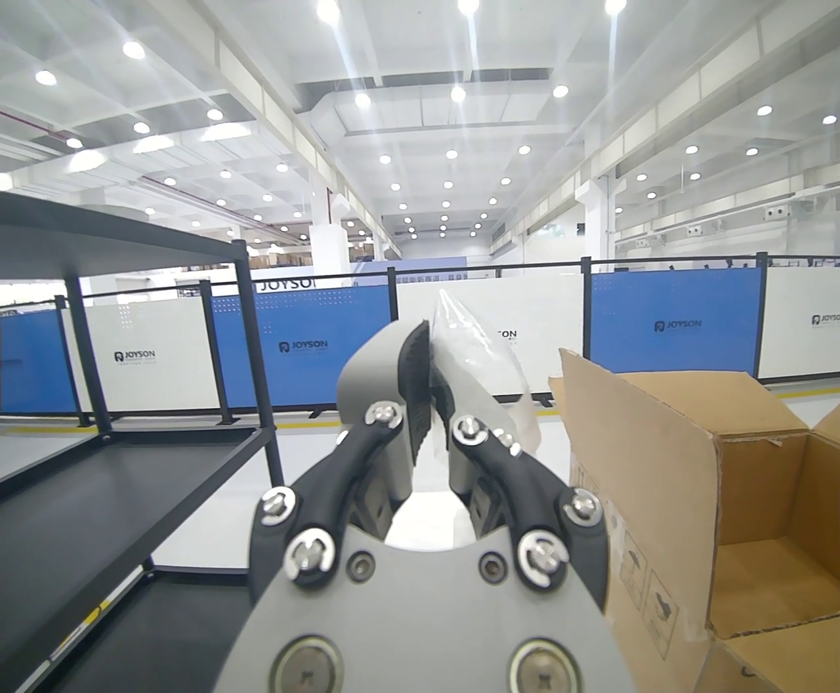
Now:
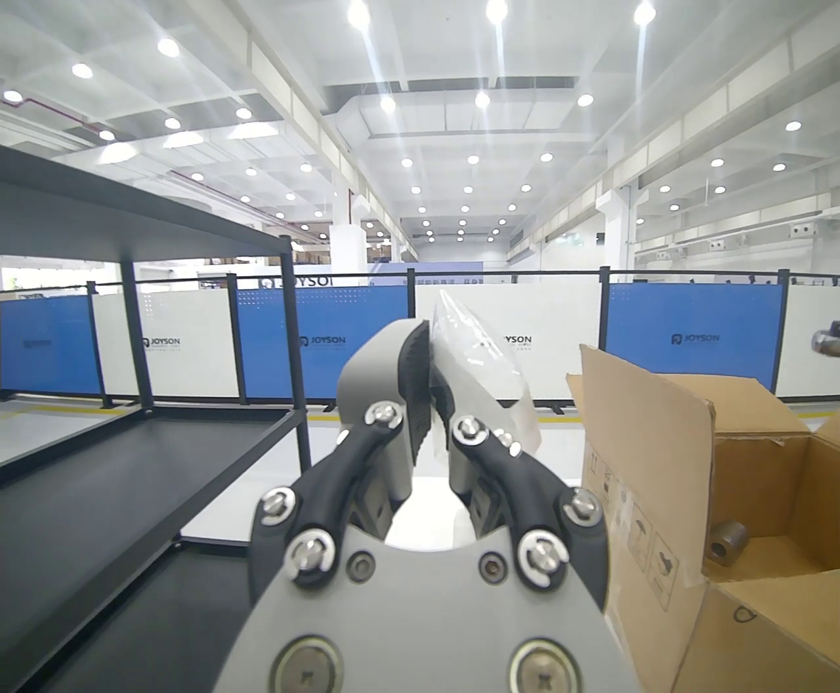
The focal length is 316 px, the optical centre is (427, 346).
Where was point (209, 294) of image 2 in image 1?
[186, 302]
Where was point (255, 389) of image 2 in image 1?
[236, 399]
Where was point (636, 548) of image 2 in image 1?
[629, 580]
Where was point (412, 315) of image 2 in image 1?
[395, 315]
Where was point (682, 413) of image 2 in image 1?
[678, 441]
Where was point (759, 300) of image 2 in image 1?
[738, 284]
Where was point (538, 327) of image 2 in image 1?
[523, 321]
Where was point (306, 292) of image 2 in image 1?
[289, 295]
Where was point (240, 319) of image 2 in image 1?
[217, 327]
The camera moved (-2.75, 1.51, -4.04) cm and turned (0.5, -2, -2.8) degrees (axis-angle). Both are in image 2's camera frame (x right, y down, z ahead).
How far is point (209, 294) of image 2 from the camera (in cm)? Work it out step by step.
In image 1: (186, 302)
Lens distortion: too large to triangulate
Estimated depth: about 251.5 cm
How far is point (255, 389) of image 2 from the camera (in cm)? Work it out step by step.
In image 1: (236, 399)
Lens distortion: small
With the camera's turn undone = (236, 399) rotated by (-0.5, 2, 2.8) degrees = (248, 392)
Shift in x = 248 - 255 = -7 px, too small to triangulate
Estimated depth: about 260.7 cm
